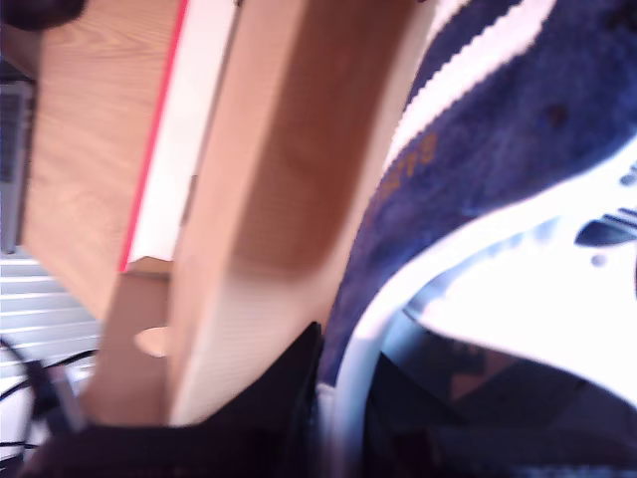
The spot at column 58, row 104 is how far from the camera in inches? Digits only.
Answer:
22.7
The spot at column 137, row 114 is further than the spot at column 190, row 21 by how much in inches? Digits only.
Answer:
4.9
In this picture, how far from the camera is the spot at column 119, row 98 in inches? Digits only.
Answer:
19.1
How far is the spot at column 68, row 123 away from the spot at column 58, row 104 in inches? Digits only.
Answer:
1.7
How far does the spot at column 307, row 445 lie from the point of view of this shot in inches? Digits only.
Answer:
3.8
Work out which of the spot at column 68, row 123 and the spot at column 293, row 447 is closer to the camera.
Answer:
spot at column 293, row 447
